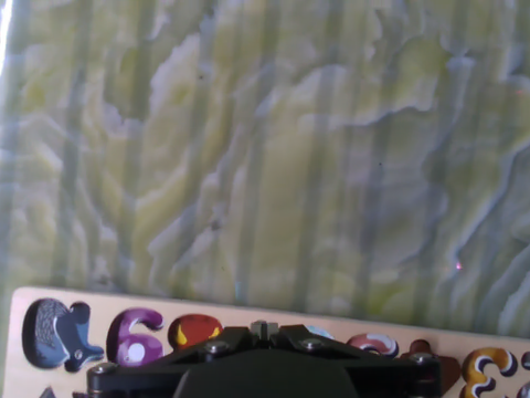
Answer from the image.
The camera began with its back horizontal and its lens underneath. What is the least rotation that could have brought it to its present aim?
Approx. 4 degrees

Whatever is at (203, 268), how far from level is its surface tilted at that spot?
Approx. 0 degrees

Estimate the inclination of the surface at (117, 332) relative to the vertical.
Approx. 89 degrees

